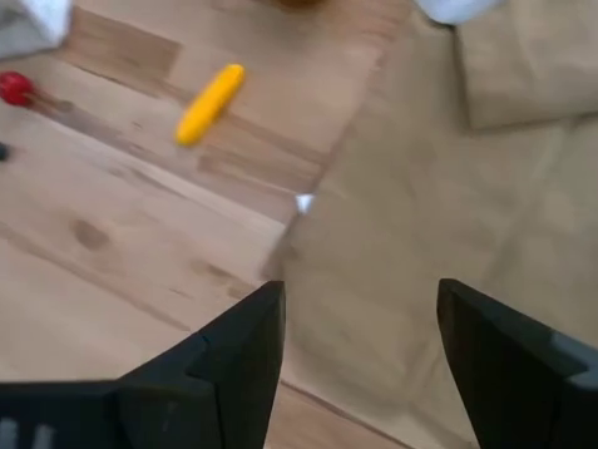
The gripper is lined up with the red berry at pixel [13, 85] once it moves 9.6 inches to the left and 1.9 inches up.
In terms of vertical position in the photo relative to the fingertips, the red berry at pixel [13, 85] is further up.
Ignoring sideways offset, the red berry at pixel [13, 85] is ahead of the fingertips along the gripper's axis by 8.7 inches.
